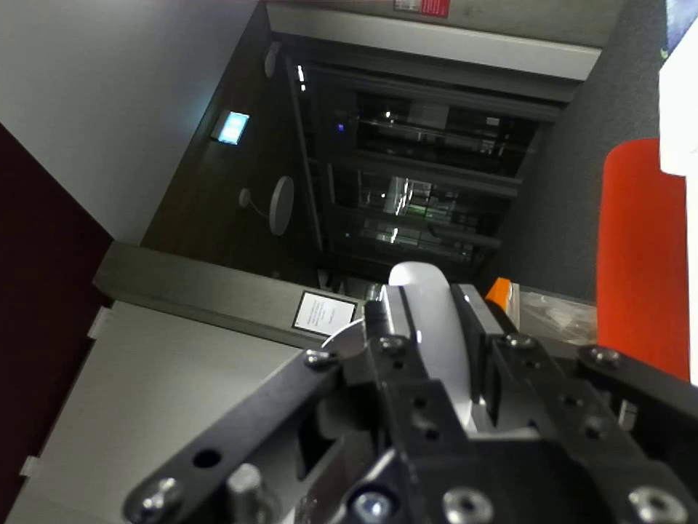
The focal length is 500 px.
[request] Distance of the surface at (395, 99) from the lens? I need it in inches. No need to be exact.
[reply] 199 in.
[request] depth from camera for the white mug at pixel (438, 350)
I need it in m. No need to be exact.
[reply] 0.15 m.
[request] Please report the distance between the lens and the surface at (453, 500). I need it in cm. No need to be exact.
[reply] 7 cm.
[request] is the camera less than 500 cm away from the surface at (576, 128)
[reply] Yes.
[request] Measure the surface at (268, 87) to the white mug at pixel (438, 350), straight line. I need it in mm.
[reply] 4623 mm.
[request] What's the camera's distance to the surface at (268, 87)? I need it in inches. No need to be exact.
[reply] 174 in.
